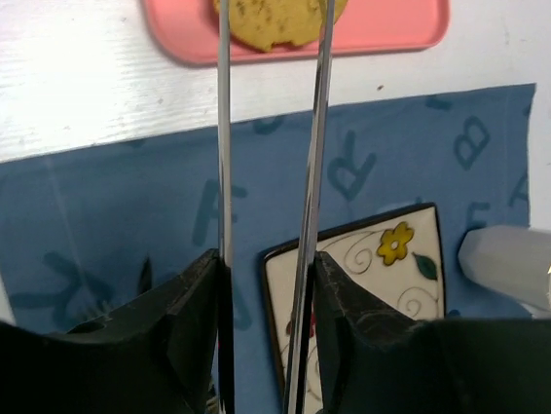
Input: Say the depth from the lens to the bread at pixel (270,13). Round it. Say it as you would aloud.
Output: Thirty centimetres.
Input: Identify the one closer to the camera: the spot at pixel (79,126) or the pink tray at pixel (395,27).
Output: The spot at pixel (79,126).
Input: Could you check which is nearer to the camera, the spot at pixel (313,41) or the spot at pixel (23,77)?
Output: The spot at pixel (23,77).
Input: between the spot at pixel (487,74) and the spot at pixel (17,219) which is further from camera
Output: The spot at pixel (487,74).
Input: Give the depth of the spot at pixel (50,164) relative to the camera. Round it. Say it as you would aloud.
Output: Twenty-six centimetres.
